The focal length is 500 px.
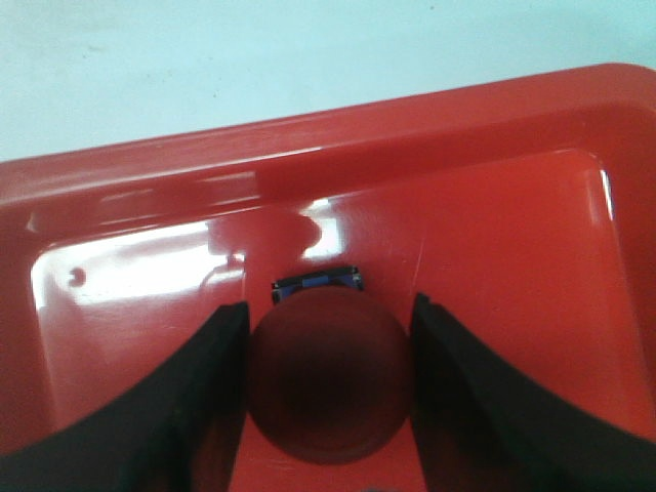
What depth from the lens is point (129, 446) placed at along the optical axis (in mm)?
64

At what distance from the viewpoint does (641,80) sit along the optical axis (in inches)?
6.91

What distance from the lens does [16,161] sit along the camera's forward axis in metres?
0.155

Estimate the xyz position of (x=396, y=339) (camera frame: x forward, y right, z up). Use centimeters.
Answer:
(11.2, 1.5, -2.6)

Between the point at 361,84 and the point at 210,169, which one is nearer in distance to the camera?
the point at 210,169

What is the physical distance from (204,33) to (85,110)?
52 mm

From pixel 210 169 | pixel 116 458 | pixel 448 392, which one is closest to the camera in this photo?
pixel 116 458

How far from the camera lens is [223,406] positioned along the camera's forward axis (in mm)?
97

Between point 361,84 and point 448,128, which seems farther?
point 361,84

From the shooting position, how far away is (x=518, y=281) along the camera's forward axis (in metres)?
0.199

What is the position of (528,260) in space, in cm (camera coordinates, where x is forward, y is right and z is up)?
(20.0, 7.9, -1.5)

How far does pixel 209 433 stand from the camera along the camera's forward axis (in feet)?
0.289

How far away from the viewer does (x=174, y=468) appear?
7.1 centimetres

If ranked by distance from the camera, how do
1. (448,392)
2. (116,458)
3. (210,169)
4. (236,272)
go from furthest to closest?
(236,272)
(210,169)
(448,392)
(116,458)

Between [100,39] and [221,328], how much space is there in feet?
0.452

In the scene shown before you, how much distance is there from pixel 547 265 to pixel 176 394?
165 millimetres

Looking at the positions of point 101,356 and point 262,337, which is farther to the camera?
point 101,356

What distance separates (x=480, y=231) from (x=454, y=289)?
0.025 metres

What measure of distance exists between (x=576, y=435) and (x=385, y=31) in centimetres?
16.8

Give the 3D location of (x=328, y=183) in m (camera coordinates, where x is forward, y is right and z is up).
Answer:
(0.186, 0.000, 0.015)

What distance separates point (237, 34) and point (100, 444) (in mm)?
164

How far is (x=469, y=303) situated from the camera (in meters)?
0.197

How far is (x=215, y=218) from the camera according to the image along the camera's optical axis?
7.36 inches
